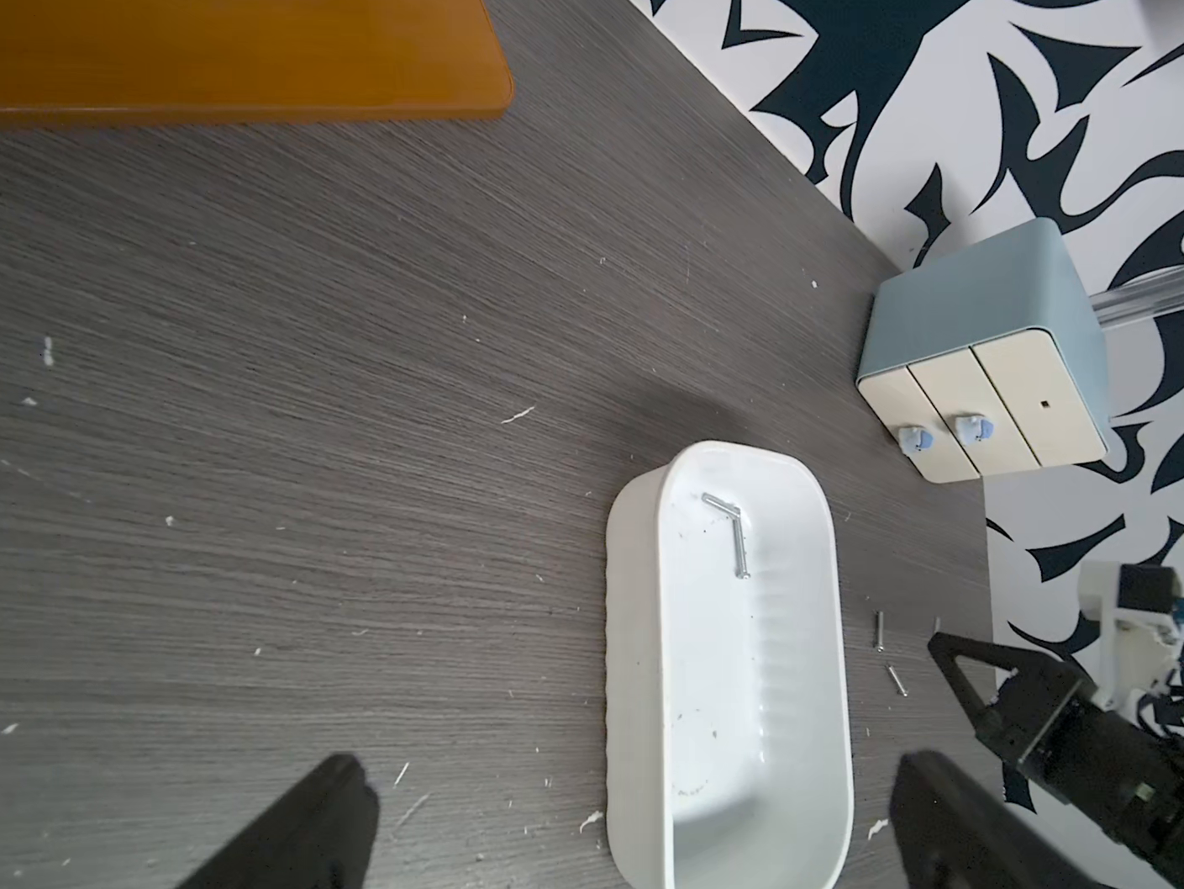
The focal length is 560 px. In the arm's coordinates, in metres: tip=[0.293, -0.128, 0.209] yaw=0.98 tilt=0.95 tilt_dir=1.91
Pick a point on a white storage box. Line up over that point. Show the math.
White storage box: pixel (728, 702)
Spot straight below the gripper: (329, 691)
Offset right in the image ≈ 0.250 m
Offset up in the image ≈ -0.024 m
Image right, in the arm's axes = (cos(yaw), sin(yaw)) = (cos(0.98), sin(0.98)) = (0.557, 0.830)
Image up, in the arm's axes = (-sin(yaw), cos(yaw)) = (-0.830, 0.557)
Move = offset right · image right + offset up · image up = 0.250 · (0.557, 0.830) + (-0.024) · (-0.830, 0.557) = (0.159, 0.194) m
New position = tip + move = (0.293, -0.128) + (0.159, 0.194) = (0.452, 0.066) m
Distance to move = √(0.159² + 0.194²) = 0.251 m
Lined up before moving (within 0.02 m)? 0.251 ≥ 0.02, so no
